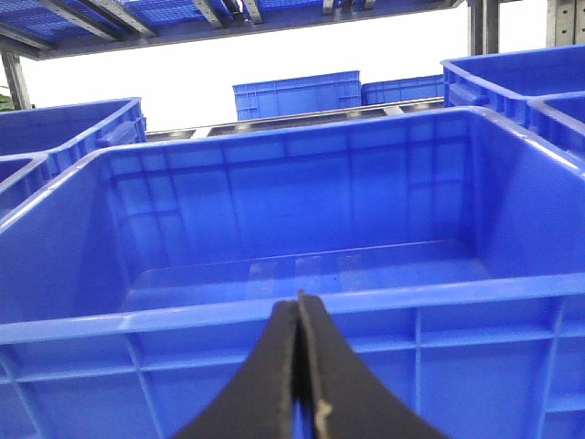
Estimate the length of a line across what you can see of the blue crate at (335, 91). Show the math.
Physical size ≈ 42.9 cm
Edges: (236, 103), (359, 88)
Apparent size = √((359 − 236)² + (103 − 88)²) = 124 px
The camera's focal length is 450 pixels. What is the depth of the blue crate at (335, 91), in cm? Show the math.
Distance = focal length × physical size ÷ apparent size = 450 × 42.9 ÷ 124 = 155.7 cm
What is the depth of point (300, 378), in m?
0.10
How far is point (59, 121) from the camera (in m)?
0.83
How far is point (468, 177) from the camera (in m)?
0.50
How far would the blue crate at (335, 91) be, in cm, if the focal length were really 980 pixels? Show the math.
Distance = focal length × physical size ÷ apparent size = 980 × 42.9 ÷ 124 = 339.0 cm
